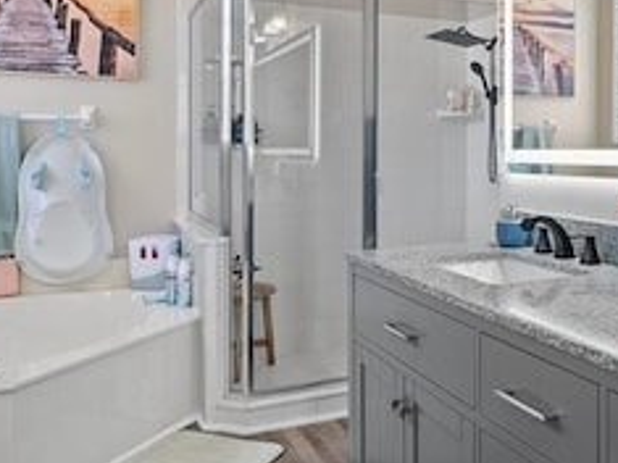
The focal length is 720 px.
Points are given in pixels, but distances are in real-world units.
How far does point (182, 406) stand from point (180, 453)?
0.91 feet

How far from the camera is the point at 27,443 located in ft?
8.52

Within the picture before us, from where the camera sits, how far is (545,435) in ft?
4.02

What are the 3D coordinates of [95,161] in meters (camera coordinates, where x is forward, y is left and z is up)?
(3.67, 0.99, 0.36)

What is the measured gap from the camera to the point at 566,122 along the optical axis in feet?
6.79

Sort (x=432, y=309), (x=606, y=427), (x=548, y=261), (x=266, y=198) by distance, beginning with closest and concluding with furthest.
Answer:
1. (x=606, y=427)
2. (x=432, y=309)
3. (x=548, y=261)
4. (x=266, y=198)

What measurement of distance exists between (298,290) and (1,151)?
4.95ft

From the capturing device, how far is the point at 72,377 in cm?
273

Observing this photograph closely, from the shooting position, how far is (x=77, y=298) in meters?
3.65

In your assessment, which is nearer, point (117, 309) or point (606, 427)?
point (606, 427)

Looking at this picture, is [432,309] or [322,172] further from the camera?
[322,172]

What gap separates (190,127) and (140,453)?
5.23ft

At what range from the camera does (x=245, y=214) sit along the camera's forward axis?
10.6 feet

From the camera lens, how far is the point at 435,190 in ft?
11.4

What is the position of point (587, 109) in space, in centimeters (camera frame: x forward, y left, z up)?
(196, -81, 35)

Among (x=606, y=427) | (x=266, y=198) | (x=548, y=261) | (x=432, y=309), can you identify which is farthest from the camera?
(x=266, y=198)

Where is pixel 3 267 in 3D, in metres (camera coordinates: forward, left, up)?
(3.67, 1.37, -0.13)

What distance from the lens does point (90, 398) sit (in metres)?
2.82

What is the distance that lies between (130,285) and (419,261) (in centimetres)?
221

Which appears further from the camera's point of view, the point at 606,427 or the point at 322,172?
the point at 322,172

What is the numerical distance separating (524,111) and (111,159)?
226 cm

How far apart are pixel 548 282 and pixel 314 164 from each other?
6.11 ft

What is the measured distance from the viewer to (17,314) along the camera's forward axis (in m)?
3.62
